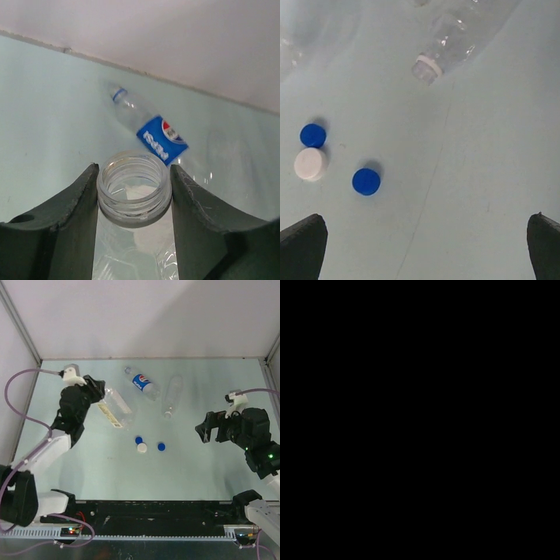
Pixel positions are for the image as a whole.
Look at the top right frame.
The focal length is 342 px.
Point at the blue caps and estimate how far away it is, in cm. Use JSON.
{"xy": [312, 135], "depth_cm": 41.6}
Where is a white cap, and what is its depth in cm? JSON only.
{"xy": [310, 164], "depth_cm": 40.9}
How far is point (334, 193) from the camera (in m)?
0.403
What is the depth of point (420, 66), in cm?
36.6
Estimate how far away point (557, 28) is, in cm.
37.7
